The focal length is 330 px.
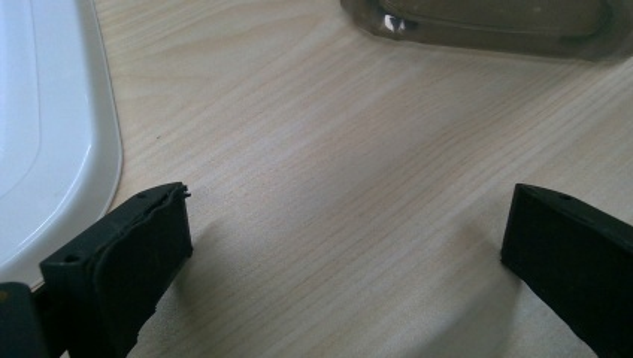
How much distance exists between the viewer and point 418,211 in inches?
4.08

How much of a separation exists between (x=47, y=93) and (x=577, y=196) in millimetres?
183

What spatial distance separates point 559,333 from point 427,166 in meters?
0.059

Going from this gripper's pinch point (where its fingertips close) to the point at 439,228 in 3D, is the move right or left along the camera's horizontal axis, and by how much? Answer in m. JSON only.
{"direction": "right", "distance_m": 0.029}

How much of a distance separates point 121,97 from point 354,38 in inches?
3.80

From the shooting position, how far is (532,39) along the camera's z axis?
0.133m

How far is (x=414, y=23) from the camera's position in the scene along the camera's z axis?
137 millimetres

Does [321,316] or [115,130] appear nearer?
[321,316]

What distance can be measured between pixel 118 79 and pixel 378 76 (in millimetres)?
103

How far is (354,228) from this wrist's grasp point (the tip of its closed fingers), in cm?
1.5

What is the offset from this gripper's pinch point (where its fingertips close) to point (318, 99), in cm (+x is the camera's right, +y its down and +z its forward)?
(-0.9, -3.8, 1.0)

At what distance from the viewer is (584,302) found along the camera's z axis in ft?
0.215

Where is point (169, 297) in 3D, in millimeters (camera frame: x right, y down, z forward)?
(-42, 34, 93)

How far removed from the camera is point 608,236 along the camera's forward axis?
0.061 metres

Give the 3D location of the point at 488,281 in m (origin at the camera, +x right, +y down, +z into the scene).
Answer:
(0.050, 0.030, 0.094)

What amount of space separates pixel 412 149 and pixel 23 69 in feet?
0.489

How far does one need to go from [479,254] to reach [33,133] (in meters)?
0.150

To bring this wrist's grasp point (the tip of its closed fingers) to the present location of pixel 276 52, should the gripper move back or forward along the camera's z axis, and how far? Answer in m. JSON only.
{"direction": "forward", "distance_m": 0.020}

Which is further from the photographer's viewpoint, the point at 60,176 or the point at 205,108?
the point at 205,108

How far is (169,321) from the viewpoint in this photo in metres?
0.090

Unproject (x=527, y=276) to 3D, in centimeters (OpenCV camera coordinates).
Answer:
(5.2, 2.4, 7.9)

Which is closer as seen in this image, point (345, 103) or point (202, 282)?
point (202, 282)

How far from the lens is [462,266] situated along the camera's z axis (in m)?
0.096

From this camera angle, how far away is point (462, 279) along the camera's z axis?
0.094 m

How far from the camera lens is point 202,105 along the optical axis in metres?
0.122
